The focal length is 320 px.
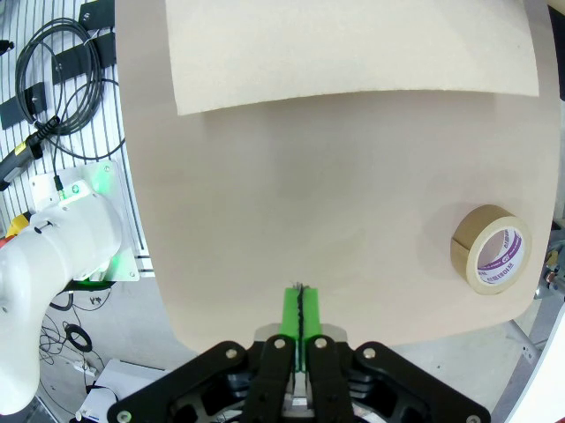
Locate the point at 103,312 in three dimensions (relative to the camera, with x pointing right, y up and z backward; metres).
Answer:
(-1.014, -0.528, -1.526)

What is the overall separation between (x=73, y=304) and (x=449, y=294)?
6.212ft

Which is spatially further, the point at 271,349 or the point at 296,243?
the point at 296,243

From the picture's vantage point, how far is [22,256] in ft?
1.02

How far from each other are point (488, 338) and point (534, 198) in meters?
1.65

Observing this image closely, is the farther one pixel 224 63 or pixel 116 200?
pixel 116 200

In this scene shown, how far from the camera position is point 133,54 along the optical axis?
0.31 meters

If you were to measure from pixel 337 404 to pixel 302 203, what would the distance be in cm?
30.2

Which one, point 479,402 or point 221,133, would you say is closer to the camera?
point 221,133

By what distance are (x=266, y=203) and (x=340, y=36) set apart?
0.684 feet

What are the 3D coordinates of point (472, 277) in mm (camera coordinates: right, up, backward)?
(236, -73, -339)

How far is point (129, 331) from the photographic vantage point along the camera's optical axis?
1.56 meters

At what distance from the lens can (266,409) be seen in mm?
74

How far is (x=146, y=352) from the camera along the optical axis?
159.9cm

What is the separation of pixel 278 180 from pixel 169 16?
0.699 ft

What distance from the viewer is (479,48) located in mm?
206

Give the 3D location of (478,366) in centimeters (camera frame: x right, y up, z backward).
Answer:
(126.7, -95.6, -160.7)

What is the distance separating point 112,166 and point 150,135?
0.21 meters

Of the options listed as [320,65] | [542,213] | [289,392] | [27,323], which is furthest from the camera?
[542,213]

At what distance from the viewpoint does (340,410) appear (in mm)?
73

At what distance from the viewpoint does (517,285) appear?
39.9 centimetres

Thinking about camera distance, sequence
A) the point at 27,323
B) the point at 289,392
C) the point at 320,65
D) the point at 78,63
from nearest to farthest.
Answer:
1. the point at 289,392
2. the point at 320,65
3. the point at 27,323
4. the point at 78,63

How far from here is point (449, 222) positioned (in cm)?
37.0
